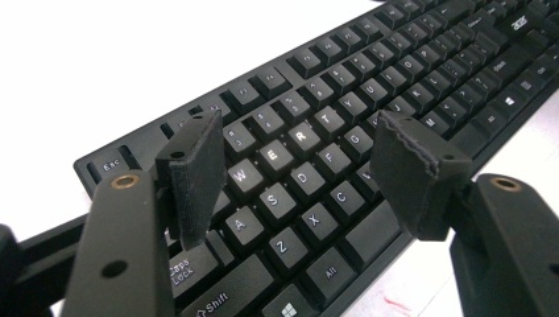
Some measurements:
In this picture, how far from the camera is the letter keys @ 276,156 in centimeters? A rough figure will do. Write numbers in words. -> Fourteen centimetres
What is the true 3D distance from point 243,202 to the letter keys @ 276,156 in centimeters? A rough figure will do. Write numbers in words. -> Three centimetres
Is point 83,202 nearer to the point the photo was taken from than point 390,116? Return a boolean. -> False
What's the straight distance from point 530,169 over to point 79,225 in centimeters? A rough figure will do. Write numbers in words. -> Twenty-four centimetres
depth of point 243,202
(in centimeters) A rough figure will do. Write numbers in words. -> Thirteen centimetres
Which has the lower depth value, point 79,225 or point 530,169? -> Point 79,225
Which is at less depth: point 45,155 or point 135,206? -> Point 135,206
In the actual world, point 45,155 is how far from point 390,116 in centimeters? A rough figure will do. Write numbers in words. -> Seventeen centimetres
